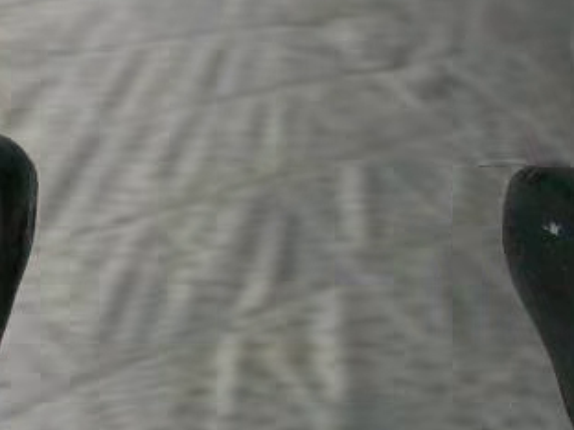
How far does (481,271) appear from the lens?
56.1cm

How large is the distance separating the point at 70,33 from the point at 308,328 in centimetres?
34.8

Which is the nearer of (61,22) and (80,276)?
(80,276)

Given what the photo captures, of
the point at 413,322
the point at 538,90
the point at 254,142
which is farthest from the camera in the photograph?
the point at 538,90

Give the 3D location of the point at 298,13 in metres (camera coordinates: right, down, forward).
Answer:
(0.013, -0.209, 0.763)

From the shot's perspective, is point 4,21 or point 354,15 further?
point 354,15

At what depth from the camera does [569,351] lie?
0.091 meters

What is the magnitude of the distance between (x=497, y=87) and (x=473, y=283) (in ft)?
0.910

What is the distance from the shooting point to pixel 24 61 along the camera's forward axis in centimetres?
60.1

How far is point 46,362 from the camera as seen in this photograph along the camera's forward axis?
419 mm

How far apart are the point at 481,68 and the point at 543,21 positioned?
0.168 meters

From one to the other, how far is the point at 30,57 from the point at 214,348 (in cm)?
31.2

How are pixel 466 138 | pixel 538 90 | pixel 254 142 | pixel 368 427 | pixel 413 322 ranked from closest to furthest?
pixel 368 427 → pixel 413 322 → pixel 254 142 → pixel 466 138 → pixel 538 90

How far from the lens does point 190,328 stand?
460 mm

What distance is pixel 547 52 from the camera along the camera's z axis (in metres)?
0.830

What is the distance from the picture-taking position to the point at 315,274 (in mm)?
516

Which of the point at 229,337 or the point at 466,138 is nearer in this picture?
the point at 229,337

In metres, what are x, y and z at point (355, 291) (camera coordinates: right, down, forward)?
(0.046, 0.050, 0.515)

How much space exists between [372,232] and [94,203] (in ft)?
0.662

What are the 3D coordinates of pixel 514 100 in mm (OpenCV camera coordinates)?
(221, -113, 742)

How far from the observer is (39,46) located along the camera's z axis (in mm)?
620

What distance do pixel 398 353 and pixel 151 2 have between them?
0.421 m

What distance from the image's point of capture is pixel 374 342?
48.9 cm
